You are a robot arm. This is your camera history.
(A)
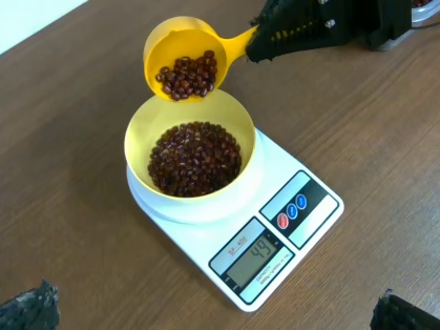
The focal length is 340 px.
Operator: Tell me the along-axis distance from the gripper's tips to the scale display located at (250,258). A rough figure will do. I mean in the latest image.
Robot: 20 centimetres
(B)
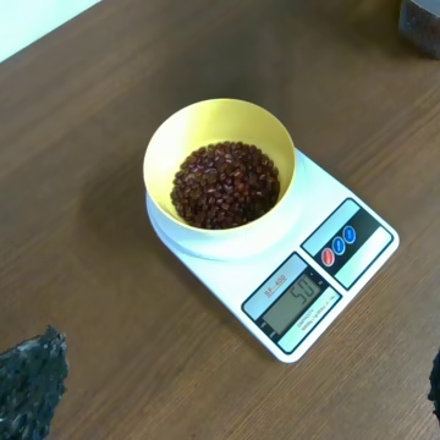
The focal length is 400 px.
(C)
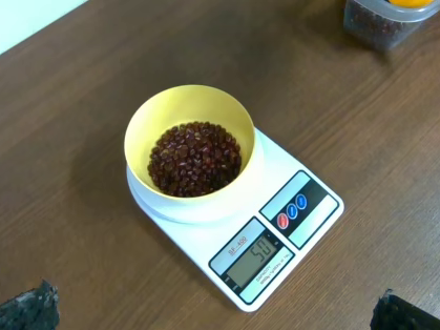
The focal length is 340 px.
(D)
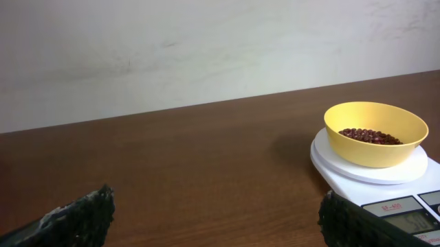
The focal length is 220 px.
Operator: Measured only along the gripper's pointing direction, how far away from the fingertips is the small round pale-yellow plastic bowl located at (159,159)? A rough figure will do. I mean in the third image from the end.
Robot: 24 centimetres
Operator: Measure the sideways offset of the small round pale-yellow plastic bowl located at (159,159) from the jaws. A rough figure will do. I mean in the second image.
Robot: 8 centimetres left
